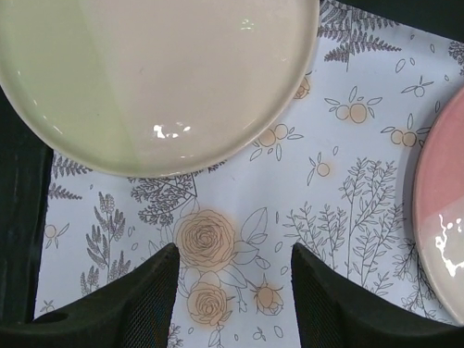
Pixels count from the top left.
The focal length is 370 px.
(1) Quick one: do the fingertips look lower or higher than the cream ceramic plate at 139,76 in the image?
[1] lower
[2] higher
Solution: [1]
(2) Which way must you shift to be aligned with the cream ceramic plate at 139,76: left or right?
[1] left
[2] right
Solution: [1]
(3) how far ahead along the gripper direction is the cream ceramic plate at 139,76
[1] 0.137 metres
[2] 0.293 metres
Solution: [1]
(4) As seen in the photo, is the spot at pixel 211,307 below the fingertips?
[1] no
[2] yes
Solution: [2]
